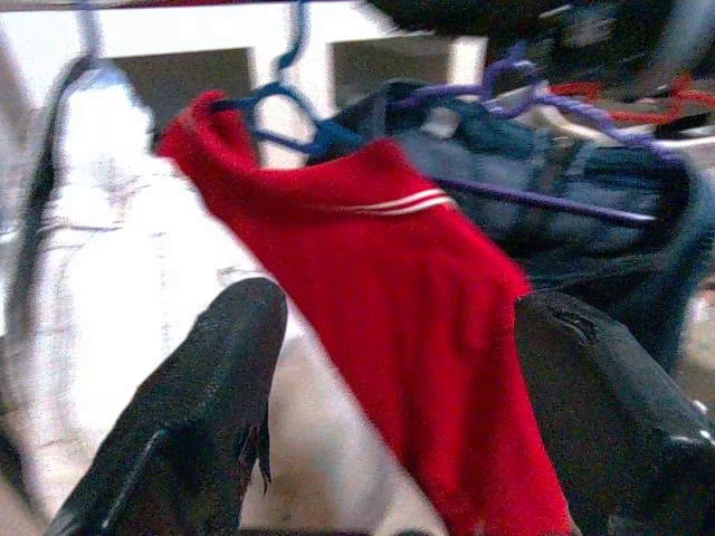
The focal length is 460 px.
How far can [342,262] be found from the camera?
0.934 ft

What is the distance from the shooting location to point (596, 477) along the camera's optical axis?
71mm

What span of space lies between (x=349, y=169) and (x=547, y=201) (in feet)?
0.46

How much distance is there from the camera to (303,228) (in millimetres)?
285

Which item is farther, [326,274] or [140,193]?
[326,274]

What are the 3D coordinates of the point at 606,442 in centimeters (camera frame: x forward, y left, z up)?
(6.8, -3.7, -2.6)

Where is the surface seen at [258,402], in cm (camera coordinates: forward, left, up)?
(8.5, 1.9, -2.5)

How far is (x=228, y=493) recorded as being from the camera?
7.2 centimetres

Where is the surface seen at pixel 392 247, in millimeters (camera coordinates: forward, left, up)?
(268, -18, 12)

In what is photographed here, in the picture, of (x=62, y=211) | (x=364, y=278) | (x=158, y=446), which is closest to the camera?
(x=158, y=446)

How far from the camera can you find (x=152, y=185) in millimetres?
205

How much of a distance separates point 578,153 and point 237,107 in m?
0.23

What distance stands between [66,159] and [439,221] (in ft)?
0.60

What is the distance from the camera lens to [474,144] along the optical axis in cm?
33.0

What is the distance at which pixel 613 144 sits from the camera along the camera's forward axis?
30.3cm

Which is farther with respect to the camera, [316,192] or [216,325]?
[316,192]

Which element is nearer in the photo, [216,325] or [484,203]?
[216,325]

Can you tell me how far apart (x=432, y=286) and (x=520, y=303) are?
167 millimetres

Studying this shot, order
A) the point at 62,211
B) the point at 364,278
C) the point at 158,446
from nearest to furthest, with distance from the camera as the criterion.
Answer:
1. the point at 158,446
2. the point at 62,211
3. the point at 364,278

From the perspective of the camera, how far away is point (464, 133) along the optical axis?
330 millimetres

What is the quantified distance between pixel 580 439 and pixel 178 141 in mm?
292

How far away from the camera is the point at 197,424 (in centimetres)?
6.1

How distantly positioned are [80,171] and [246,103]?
0.386 ft
